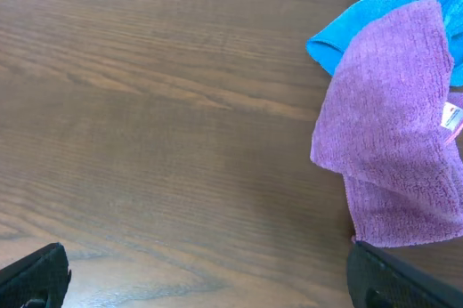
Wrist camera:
How far is the purple cloth seen at column 392, row 133 displaced sideways from the gripper fingers? right 6.5 inches
How much more forward travel do the fingers need to be level with the purple cloth seen at column 392, row 133? 6.7 inches
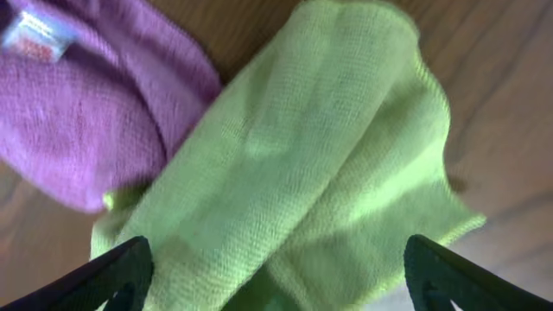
How far is the lime-green cloth seen at column 301, row 155 displaced sideways from the gripper fingers? right 0.4 inches
How much more forward travel do the fingers need to be level with the lime-green cloth seen at column 301, row 155? 1.2 inches
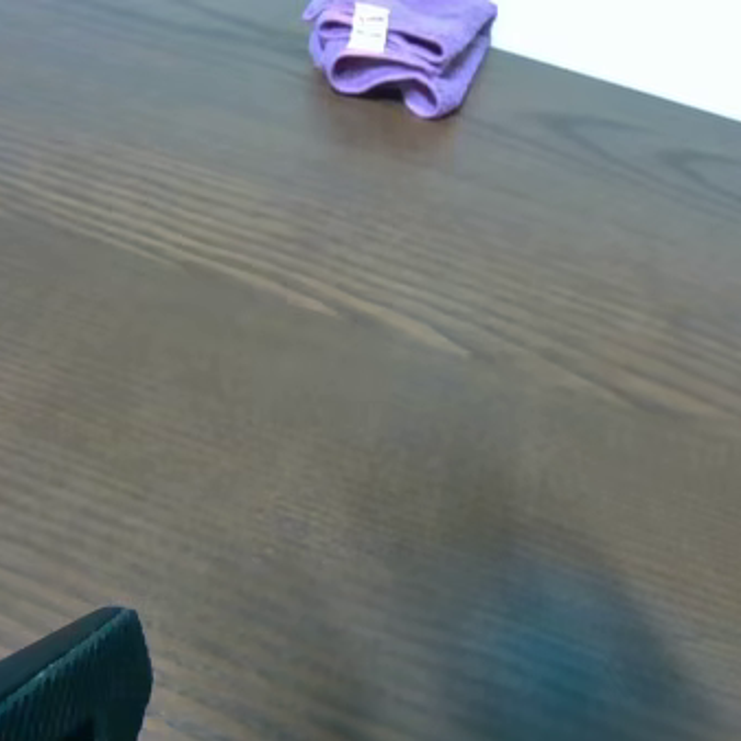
How far is the folded purple cloth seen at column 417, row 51 displaced sideways from the gripper fingers? left 1.2 inches
How much more forward travel do the fingers need to be level with the folded purple cloth? 16.0 inches
